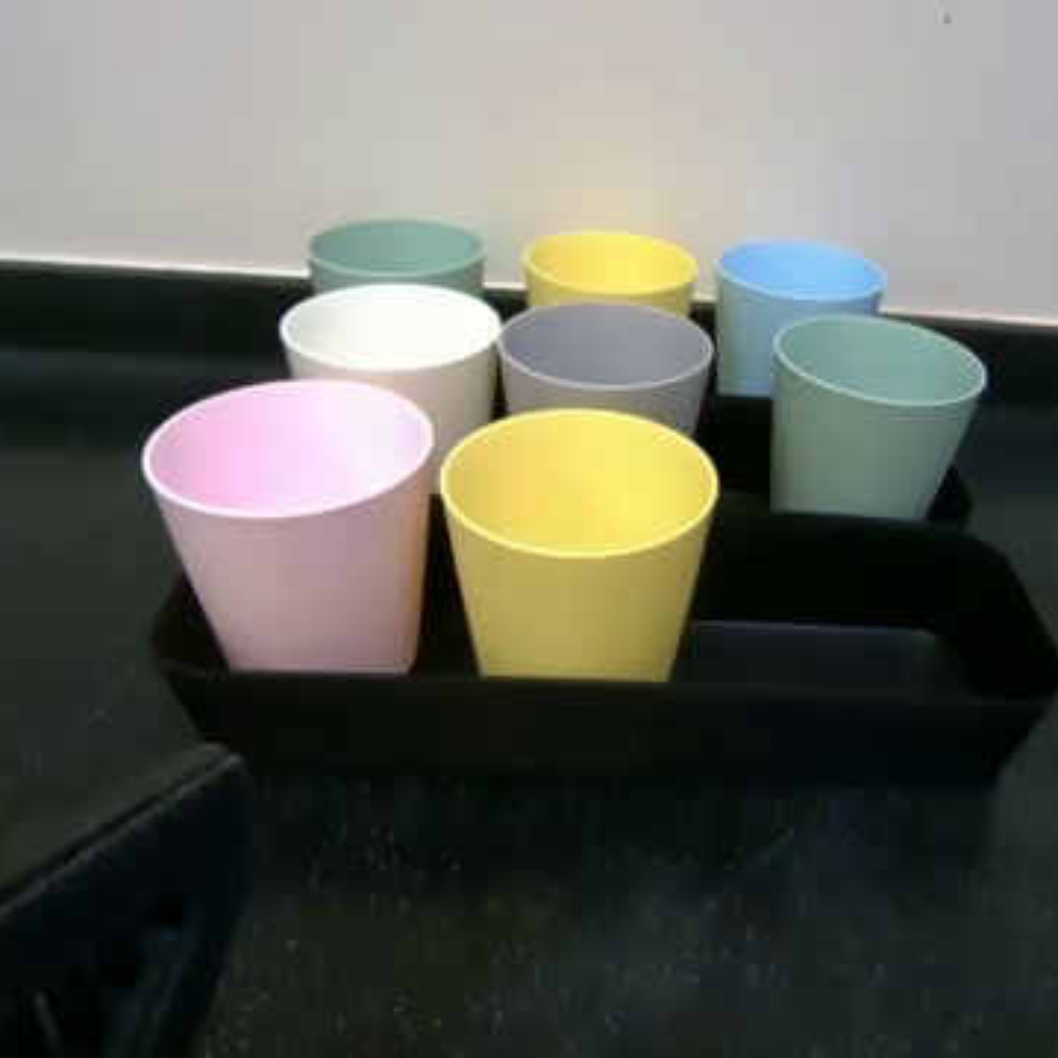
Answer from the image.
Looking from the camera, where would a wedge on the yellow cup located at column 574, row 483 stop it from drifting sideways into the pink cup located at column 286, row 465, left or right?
left
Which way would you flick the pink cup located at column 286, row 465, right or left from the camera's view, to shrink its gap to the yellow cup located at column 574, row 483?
right
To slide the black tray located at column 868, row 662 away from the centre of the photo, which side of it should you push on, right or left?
left
